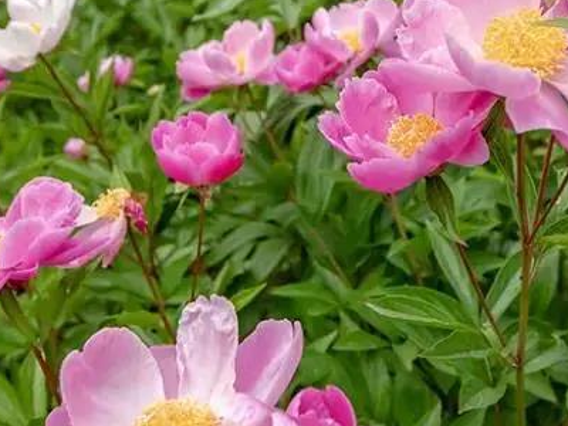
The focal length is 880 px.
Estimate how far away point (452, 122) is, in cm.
33.8
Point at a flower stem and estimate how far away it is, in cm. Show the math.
Location: (77, 108)
Edge pixels: (41, 54), (111, 159)
Span in the image = sqrt((111 - 41)**2 + (159 - 54)**2) = 126 px
Physical span ~ 8.4 cm
Depth = focal length * physical span / span in the image = 880 * 8.4 / 126 = 58.7 cm
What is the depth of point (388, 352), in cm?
53.9
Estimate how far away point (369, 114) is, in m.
0.379
